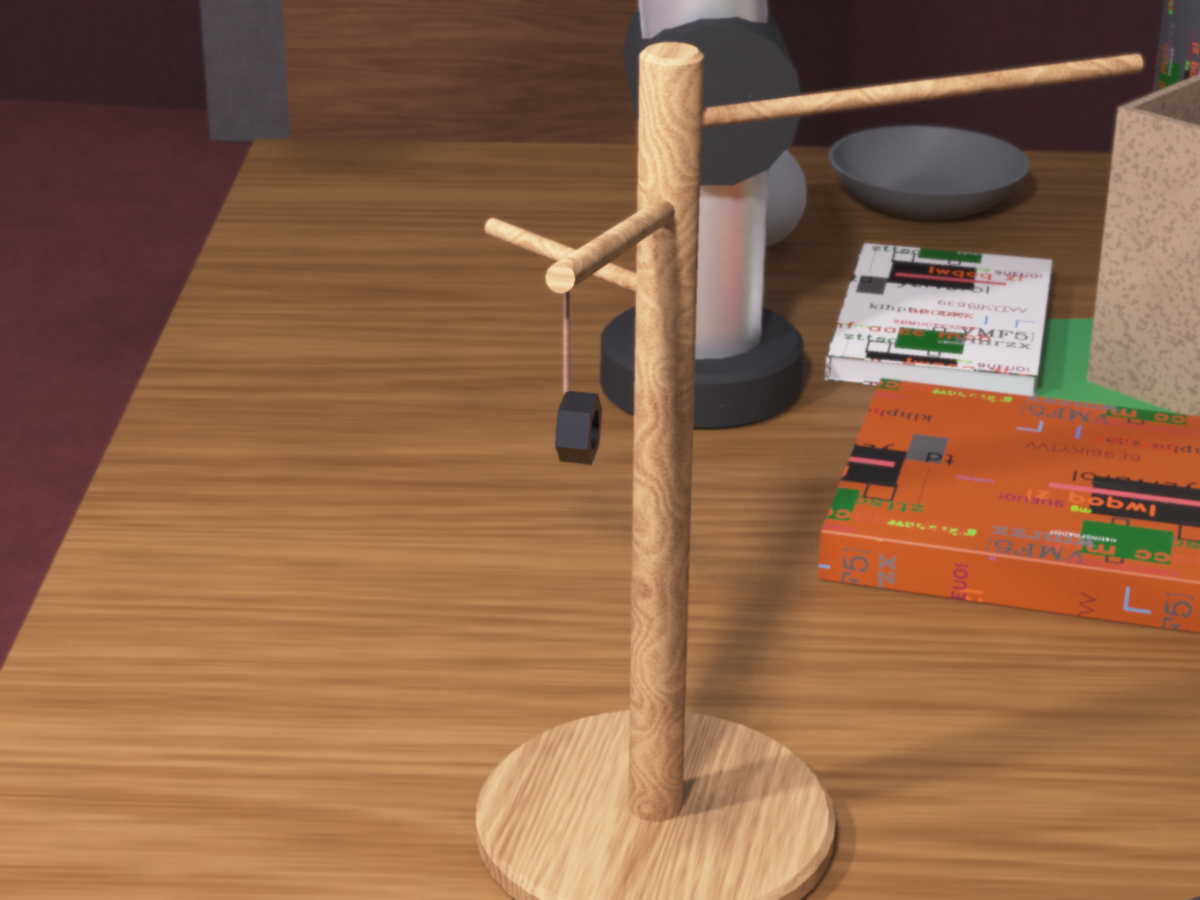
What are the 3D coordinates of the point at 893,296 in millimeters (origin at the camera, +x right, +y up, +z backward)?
(183, 96, -1448)

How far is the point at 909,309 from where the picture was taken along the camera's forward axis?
4.693ft

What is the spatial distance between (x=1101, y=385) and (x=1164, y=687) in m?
0.327

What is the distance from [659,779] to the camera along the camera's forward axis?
95.6 centimetres

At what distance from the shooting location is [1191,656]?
1.109 meters

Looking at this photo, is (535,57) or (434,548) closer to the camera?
(434,548)

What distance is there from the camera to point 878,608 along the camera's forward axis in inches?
45.14

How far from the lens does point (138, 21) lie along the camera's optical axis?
12.742 ft

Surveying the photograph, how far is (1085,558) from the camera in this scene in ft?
3.717

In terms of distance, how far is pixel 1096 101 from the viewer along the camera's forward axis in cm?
370.0

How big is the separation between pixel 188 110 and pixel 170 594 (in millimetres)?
2901

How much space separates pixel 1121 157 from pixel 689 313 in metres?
0.531

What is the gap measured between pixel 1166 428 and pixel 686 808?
42.7 centimetres

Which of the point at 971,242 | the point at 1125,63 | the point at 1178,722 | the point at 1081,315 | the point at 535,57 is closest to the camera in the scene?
the point at 1125,63

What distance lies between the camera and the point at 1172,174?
1.291 meters

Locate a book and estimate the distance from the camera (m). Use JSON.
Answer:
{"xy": [942, 319], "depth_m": 1.417}

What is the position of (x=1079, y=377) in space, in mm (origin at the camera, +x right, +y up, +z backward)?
(286, 43, -1384)

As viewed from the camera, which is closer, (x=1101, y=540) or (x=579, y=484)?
(x=1101, y=540)
